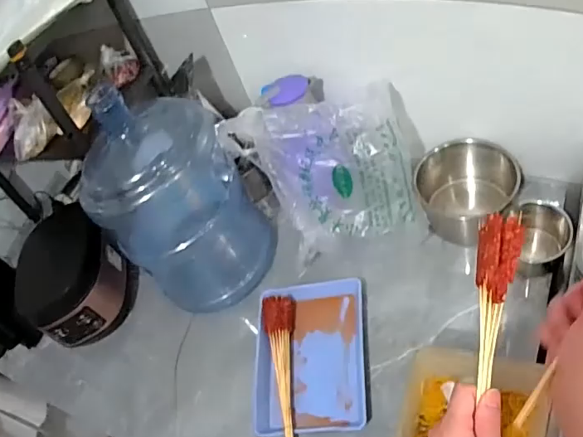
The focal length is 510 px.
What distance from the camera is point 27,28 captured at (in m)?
0.844

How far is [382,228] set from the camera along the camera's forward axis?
0.882m

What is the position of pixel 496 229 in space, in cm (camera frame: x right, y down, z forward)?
(18.0, 0.8, 42.9)

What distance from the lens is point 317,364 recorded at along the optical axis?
2.881 feet

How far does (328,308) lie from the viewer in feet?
3.096

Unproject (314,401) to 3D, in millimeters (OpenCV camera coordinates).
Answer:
(31, 310, 841)

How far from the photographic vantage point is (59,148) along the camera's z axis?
1081 mm

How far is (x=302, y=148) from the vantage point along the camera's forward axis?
851mm

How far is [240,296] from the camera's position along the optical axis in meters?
1.068

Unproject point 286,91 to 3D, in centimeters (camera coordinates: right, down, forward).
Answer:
(-1.8, -23.8, 95.1)

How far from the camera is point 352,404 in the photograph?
808mm

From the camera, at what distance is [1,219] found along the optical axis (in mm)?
1464
